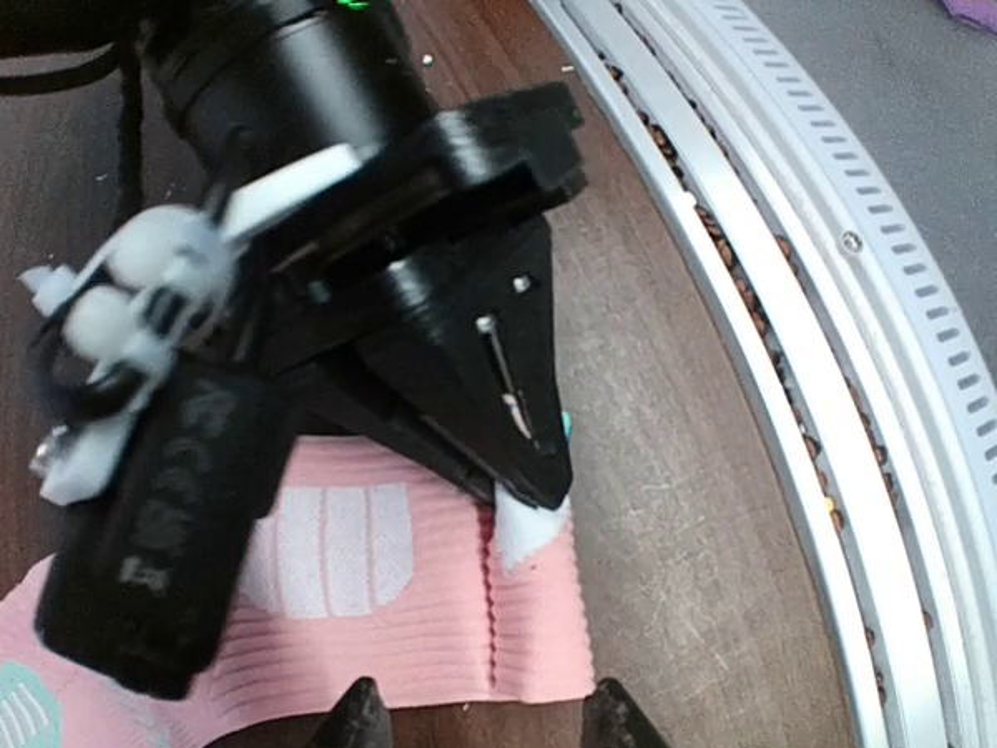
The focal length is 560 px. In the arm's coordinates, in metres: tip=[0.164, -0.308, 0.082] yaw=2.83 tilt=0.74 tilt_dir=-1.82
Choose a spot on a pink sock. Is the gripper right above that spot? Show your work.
Pink sock: pixel (383, 577)
Spot straight below the gripper: (498, 660)
Error right in the picture ≈ -0.035 m
Error up in the picture ≈ 0.025 m
Picture right, in the arm's axes = (cos(yaw), sin(yaw)) = (cos(2.83), sin(2.83)) = (-0.952, 0.307)
Picture up, in the arm's axes = (-sin(yaw), cos(yaw)) = (-0.307, -0.952)
Move = error right · picture right + error up · picture up = -0.035 · (-0.952, 0.307) + 0.025 · (-0.307, -0.952) = (0.026, -0.035) m
Target = tip + move = (0.164, -0.308) + (0.026, -0.035) = (0.190, -0.343) m
Distance to move = √(0.026² + (-0.035)²) = 0.044 m
Lined up (within 0.02 m)? 0.044 ≥ 0.02, so no
